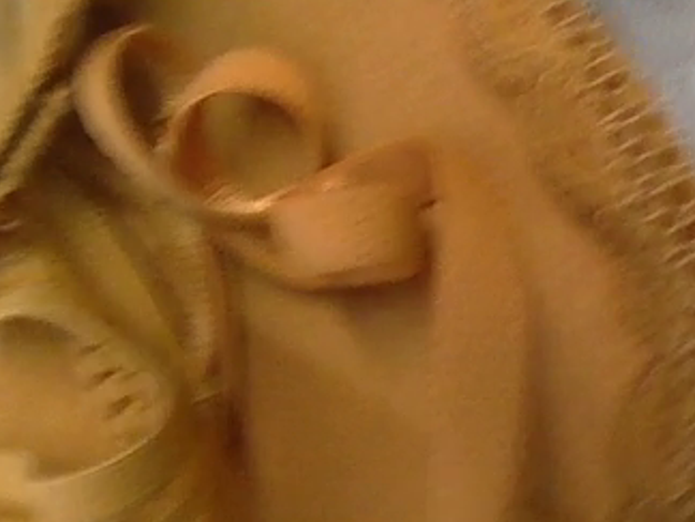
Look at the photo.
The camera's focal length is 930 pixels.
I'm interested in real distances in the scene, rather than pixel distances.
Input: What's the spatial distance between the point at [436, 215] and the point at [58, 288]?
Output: About 2.1 inches
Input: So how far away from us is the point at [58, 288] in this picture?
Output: About 4.8 inches
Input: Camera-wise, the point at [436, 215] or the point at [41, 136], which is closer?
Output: The point at [436, 215]
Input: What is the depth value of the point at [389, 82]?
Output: About 3.8 inches
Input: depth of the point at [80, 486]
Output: About 4.4 inches
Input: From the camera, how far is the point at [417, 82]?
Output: About 3.7 inches
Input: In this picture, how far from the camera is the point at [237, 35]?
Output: About 4.3 inches
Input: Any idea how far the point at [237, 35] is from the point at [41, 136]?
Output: About 1.1 inches
